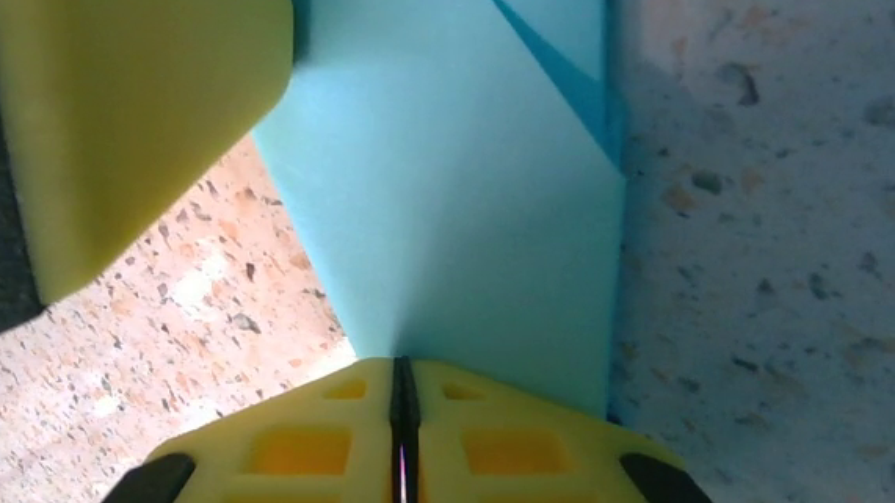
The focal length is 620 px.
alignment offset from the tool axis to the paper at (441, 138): 0cm right, 4cm up.
